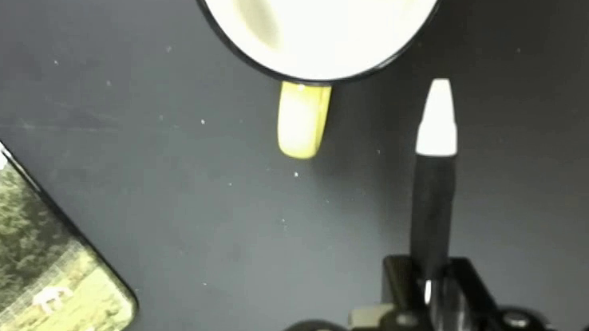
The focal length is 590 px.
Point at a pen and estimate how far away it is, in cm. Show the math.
Pixel: (435, 186)
Endpoints: (412, 183), (456, 186)
Size in the image = sqrt((456 - 412)^2 + (186 - 183)^2) = 44 px
True size: about 1.2 cm
Distance = focal length * true size / size in the image = 590 * 1.2 / 44 = 16.1 cm
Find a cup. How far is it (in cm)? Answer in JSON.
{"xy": [322, 10], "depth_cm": 28.4}
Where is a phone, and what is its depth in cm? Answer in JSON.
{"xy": [3, 247], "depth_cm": 32.7}
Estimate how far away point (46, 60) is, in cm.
30.6
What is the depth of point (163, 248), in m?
0.329
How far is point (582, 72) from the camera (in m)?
0.295
